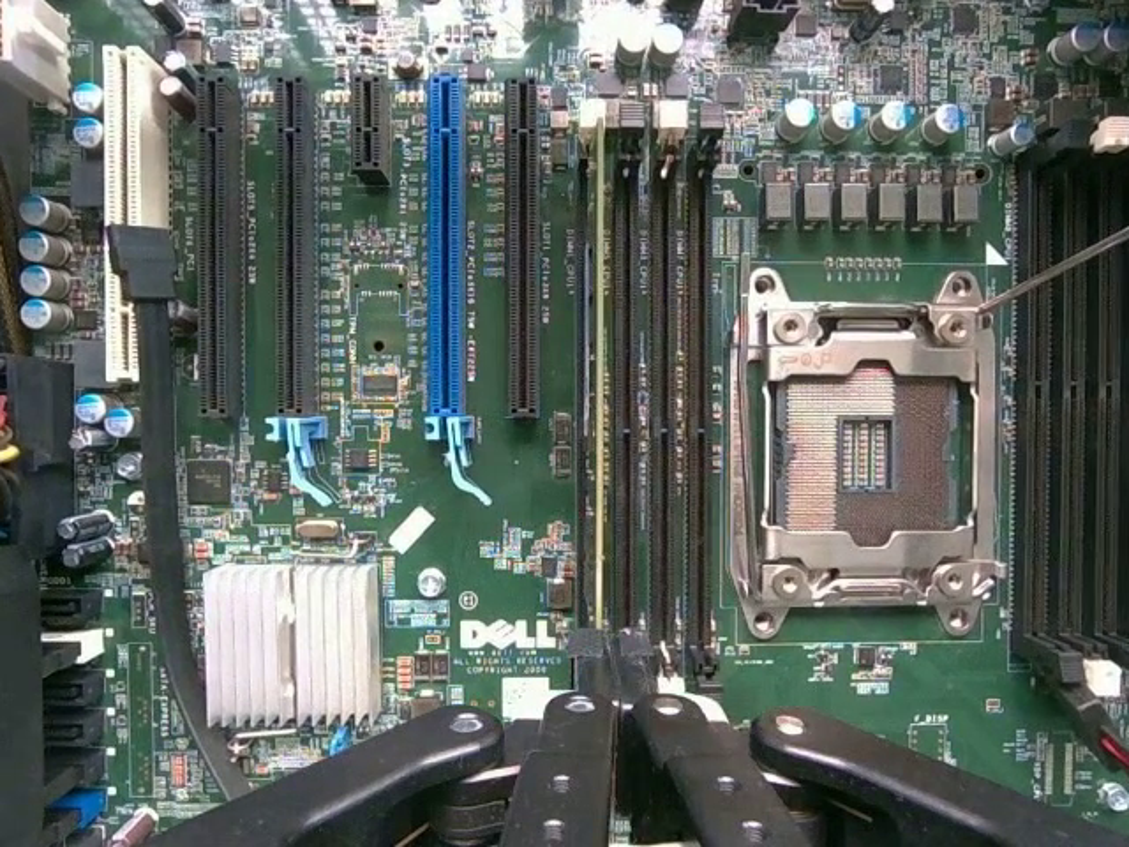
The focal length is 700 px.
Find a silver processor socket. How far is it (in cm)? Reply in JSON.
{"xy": [865, 452], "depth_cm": 19.2}
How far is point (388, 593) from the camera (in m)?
0.192
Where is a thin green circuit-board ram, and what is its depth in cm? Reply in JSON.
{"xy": [600, 352], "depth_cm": 18.8}
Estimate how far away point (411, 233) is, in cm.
19.1
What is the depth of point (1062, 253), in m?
0.194
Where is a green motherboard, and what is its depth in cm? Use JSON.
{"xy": [440, 530], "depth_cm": 19.3}
